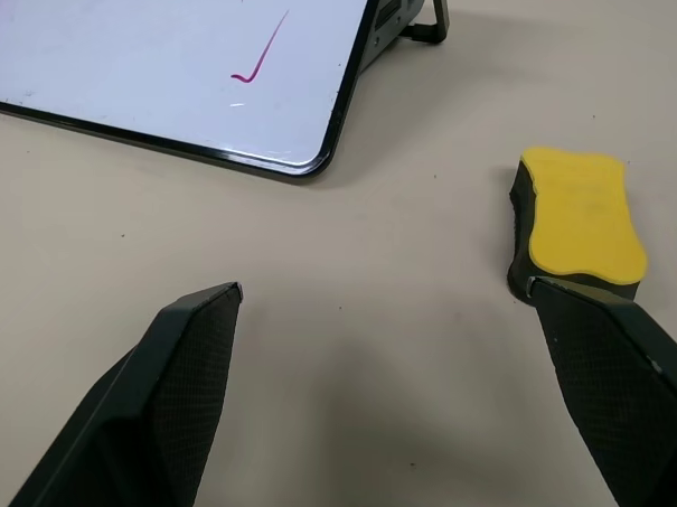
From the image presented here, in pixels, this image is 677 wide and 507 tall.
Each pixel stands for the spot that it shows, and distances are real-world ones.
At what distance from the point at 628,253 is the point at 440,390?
71mm

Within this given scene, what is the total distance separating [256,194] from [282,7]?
0.083 meters

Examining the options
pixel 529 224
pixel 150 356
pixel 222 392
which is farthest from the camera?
pixel 529 224

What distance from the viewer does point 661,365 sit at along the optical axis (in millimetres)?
64

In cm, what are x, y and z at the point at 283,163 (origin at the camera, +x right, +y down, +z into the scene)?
(-2.2, -3.6, 17.8)

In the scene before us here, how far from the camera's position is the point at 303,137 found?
178mm

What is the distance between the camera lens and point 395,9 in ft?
0.657

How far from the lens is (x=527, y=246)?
0.138 meters

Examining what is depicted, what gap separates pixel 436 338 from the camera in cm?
13.9

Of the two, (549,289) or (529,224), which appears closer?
(549,289)

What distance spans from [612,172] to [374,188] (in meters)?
0.085

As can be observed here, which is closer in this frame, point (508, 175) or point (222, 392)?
point (222, 392)

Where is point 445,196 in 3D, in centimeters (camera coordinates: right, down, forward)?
(4.2, -2.2, 17.2)

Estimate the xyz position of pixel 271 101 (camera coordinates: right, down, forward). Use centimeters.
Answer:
(-2.8, -6.4, 18.4)

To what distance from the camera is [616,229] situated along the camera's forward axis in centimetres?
13.9

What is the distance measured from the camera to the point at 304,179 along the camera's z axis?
0.605 ft

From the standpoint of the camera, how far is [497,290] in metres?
0.150

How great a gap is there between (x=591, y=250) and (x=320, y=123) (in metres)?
0.108

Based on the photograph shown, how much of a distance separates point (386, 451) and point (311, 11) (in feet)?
0.555

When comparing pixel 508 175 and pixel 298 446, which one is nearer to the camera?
pixel 298 446

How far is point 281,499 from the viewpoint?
111 millimetres

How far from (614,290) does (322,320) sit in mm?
89

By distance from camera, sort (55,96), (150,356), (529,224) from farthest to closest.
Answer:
(55,96) > (529,224) > (150,356)
